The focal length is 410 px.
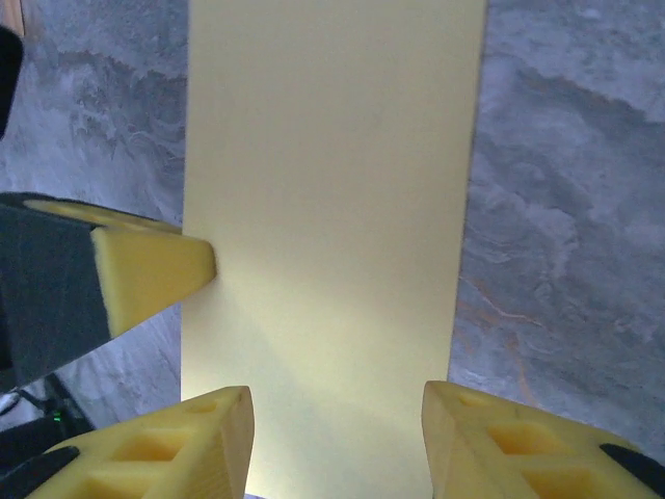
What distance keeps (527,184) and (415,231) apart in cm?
3.5

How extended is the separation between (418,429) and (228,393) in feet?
0.242

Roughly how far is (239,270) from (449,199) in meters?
0.081

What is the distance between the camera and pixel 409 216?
0.126m

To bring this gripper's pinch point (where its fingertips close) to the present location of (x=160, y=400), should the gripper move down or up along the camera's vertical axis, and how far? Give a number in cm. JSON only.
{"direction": "down", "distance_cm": 6.8}

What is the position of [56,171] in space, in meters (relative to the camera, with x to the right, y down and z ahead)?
(-0.269, -0.077, 0.390)

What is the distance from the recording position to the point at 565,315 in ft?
0.327

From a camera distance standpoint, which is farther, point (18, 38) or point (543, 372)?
point (18, 38)

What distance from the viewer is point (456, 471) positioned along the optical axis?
7.1 centimetres

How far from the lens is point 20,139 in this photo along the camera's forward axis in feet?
1.586

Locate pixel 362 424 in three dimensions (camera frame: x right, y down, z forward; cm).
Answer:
(1.0, 6.2, 14.3)

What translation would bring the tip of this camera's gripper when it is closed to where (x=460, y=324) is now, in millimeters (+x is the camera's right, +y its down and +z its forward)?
(36, -13, 26)

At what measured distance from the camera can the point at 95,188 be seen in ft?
1.054

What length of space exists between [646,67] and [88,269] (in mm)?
152

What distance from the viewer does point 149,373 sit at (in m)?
0.285

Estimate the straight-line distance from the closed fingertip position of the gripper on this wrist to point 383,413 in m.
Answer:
0.052

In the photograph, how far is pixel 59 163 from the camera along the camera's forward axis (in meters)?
0.382

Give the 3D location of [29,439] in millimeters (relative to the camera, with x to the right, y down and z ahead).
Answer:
(-301, 187, 398)

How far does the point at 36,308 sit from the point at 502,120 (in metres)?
0.146

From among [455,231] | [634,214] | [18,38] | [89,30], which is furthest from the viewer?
[89,30]

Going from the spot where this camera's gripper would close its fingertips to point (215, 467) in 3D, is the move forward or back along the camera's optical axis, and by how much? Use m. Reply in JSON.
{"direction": "back", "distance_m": 0.025}

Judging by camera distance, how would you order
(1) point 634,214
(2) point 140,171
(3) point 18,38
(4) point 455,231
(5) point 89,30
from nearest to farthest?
(1) point 634,214 < (4) point 455,231 < (3) point 18,38 < (2) point 140,171 < (5) point 89,30

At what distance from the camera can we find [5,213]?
0.119 metres

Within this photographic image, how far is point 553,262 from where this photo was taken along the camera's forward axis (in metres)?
0.100

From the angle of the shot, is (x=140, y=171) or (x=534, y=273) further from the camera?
(x=140, y=171)

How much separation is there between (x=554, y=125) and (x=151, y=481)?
109mm

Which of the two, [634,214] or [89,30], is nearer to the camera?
[634,214]
